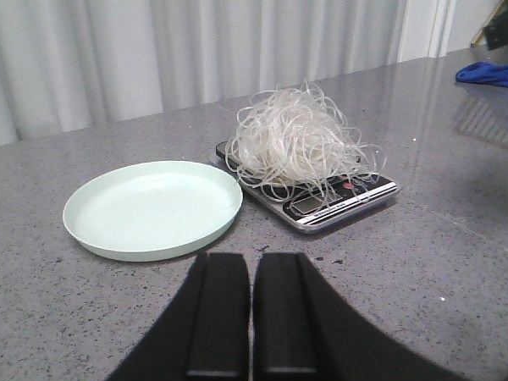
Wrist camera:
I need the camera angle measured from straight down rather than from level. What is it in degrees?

61°

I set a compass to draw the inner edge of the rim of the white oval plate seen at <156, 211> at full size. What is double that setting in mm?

177 mm

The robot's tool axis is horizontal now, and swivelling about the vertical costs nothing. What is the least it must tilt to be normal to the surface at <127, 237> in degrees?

88°

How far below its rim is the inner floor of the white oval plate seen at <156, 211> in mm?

19 mm

